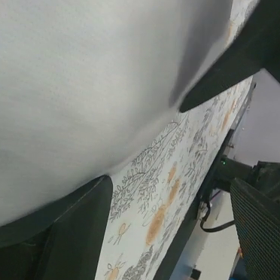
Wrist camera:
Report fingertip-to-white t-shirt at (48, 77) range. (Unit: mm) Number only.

79

